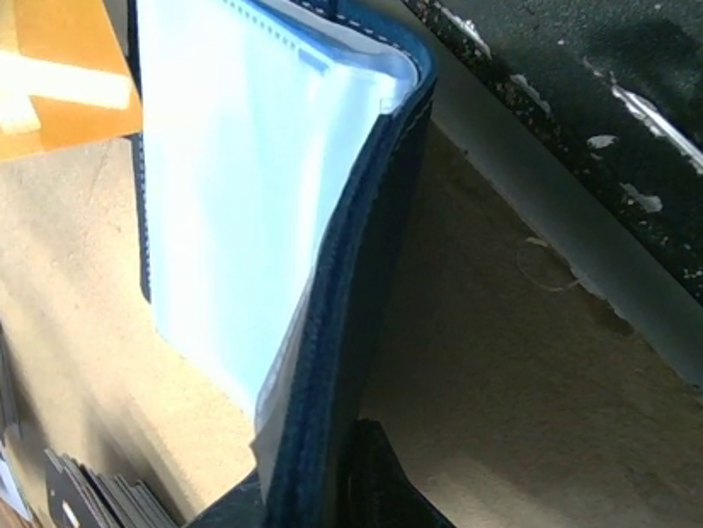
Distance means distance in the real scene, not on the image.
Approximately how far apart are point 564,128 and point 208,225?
0.08 m

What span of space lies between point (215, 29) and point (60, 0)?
41mm

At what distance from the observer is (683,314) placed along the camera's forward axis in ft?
0.32

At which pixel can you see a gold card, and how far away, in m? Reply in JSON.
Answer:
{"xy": [12, 62], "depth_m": 0.152}

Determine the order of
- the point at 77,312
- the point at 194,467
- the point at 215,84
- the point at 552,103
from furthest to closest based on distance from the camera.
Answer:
the point at 77,312
the point at 194,467
the point at 215,84
the point at 552,103

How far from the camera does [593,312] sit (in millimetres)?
109

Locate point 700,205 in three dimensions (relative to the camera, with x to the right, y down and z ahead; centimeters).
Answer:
(4.3, -0.7, 8.8)

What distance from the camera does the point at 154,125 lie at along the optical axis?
0.496ft

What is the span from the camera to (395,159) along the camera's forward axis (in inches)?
4.00

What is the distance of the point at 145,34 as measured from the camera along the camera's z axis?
142mm

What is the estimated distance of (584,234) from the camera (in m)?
0.10

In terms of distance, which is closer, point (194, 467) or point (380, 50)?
point (380, 50)

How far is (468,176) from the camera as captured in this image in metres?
0.12

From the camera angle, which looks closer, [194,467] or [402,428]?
[402,428]

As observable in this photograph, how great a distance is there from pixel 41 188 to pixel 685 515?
0.737 ft

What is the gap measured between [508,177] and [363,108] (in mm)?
24

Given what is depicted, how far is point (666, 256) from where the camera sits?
9.5 cm

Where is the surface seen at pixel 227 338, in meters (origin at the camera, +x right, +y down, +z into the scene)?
(-0.027, 0.017, 0.163)
